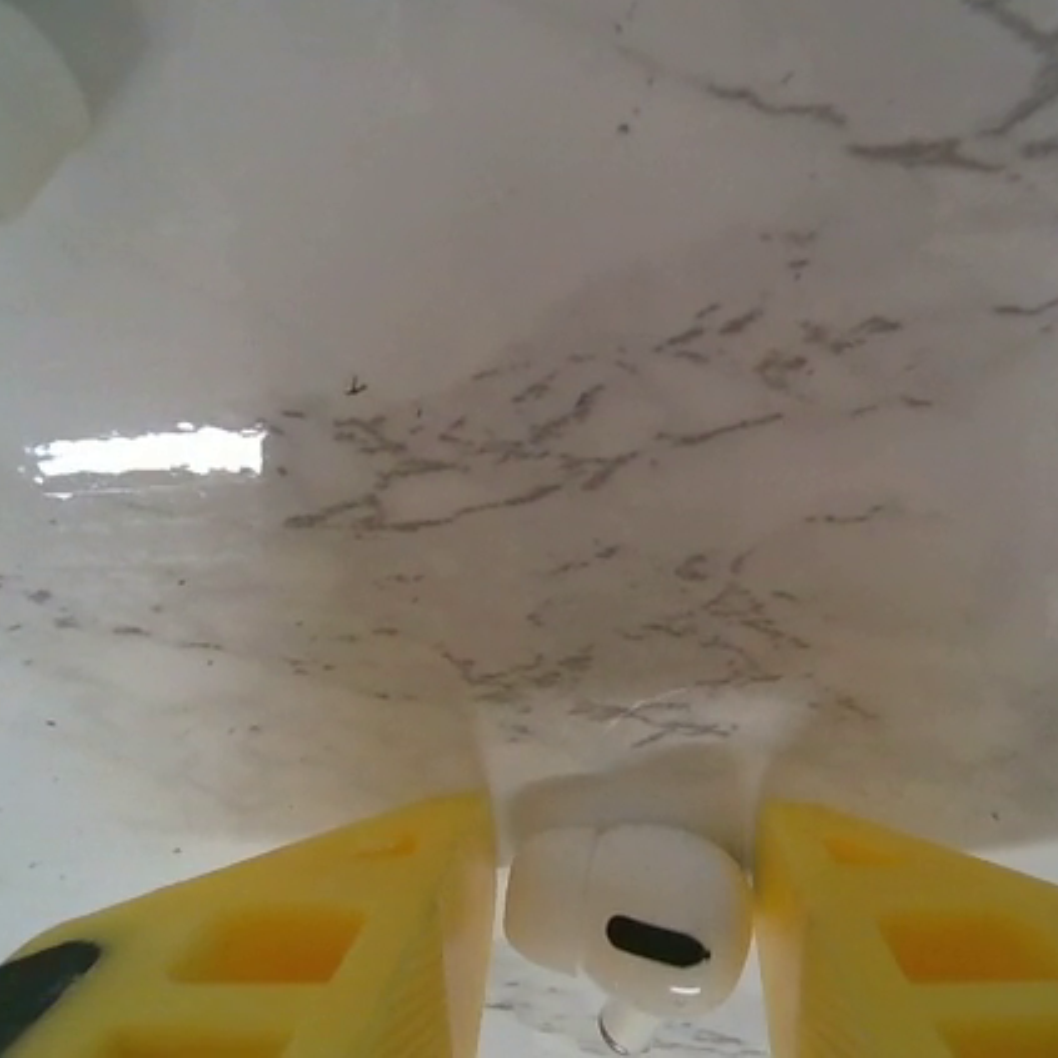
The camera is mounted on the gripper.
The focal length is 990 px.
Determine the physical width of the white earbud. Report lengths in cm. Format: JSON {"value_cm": 2.0}
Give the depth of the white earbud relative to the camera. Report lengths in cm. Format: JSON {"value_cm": 8.5}
